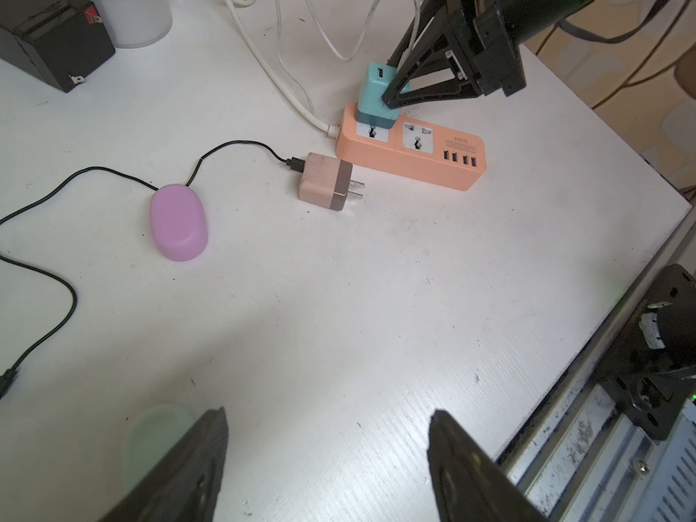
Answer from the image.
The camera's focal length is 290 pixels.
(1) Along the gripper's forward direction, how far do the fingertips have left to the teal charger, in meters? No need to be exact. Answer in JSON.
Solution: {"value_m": 0.26}
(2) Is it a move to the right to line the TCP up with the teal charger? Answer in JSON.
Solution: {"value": true}
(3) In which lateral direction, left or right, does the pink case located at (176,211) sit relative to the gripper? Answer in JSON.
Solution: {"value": "left"}
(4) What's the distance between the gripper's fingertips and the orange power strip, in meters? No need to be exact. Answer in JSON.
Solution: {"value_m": 0.27}
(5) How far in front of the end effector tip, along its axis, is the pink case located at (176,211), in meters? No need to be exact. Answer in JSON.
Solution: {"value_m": 0.16}
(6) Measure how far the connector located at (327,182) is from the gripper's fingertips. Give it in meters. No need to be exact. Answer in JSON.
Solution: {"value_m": 0.21}
